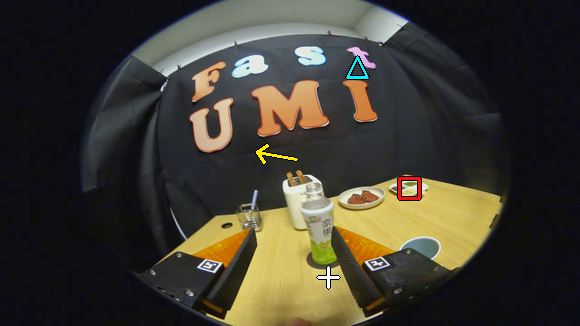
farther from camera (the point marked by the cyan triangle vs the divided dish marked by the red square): the point marked by the cyan triangle
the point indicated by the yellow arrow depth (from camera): 68 cm
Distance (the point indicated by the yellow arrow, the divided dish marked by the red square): 70 cm
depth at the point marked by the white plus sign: 19 cm
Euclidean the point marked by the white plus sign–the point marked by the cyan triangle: 112 cm
